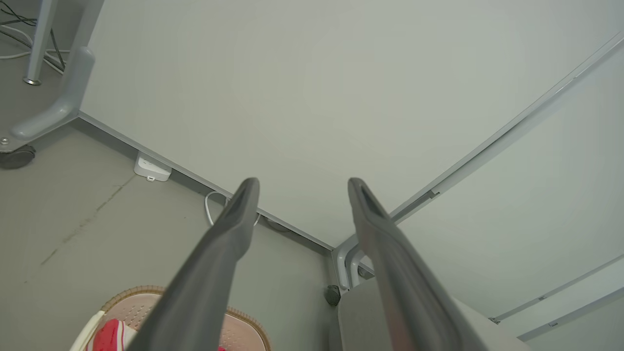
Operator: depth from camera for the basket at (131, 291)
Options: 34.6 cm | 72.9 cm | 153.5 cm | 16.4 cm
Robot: 34.6 cm
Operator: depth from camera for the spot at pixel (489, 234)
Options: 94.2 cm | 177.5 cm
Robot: 94.2 cm
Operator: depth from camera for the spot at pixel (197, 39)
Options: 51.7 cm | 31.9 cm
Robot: 51.7 cm
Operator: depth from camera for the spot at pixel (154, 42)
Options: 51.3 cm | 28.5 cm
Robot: 51.3 cm
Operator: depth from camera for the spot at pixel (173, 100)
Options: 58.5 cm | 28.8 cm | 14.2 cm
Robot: 58.5 cm
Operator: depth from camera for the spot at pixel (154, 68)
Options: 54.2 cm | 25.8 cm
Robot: 54.2 cm
